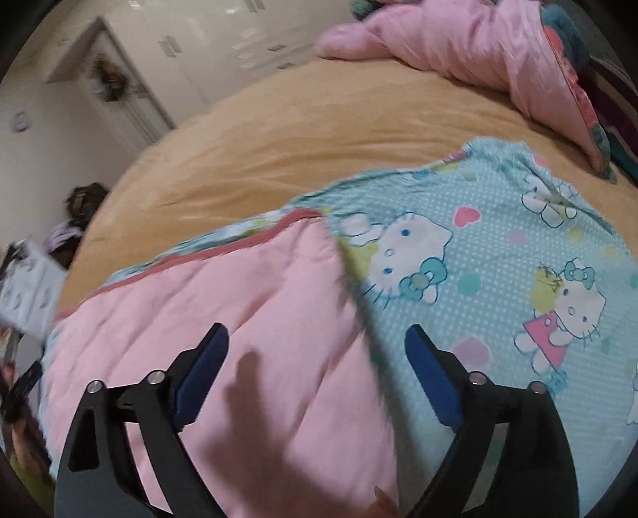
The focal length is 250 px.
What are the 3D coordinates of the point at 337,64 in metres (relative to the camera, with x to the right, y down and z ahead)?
(0.088, -0.855, 0.798)

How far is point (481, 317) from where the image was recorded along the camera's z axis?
15.5cm

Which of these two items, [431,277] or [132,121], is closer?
[431,277]

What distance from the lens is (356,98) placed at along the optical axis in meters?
0.47

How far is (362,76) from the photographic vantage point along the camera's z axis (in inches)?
22.87

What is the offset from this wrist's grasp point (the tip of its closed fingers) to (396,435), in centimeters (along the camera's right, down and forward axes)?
(5.3, 8.3, 0.2)

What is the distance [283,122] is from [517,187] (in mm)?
491

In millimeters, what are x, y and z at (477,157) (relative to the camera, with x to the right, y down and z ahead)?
(201, -132, 238)

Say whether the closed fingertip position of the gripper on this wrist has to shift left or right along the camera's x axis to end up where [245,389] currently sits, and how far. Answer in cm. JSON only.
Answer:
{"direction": "left", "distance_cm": 3.7}

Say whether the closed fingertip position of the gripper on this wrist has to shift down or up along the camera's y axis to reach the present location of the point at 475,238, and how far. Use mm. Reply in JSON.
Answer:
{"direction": "up", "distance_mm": 59}

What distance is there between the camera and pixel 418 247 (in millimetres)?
205

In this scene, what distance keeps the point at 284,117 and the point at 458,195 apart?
1.562ft

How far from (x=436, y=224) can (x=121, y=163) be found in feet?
11.00

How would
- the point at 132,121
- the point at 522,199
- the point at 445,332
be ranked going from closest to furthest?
the point at 445,332
the point at 522,199
the point at 132,121

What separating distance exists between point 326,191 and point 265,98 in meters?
0.72

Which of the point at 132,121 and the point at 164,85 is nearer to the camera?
the point at 164,85

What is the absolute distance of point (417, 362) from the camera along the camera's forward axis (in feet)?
0.30

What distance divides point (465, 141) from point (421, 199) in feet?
0.49

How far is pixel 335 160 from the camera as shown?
0.32 meters

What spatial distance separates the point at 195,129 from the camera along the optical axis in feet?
2.86

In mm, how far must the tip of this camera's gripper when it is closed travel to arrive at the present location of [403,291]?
92

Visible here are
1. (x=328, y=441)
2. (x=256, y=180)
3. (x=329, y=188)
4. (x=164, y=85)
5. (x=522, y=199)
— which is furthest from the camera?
(x=164, y=85)

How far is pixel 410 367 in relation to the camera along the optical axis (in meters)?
0.16

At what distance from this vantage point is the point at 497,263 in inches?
6.66

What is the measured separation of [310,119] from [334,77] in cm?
37.6

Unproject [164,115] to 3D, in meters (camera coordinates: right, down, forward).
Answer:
(-1.617, -1.553, 1.857)

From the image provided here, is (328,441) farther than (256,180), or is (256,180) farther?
(256,180)
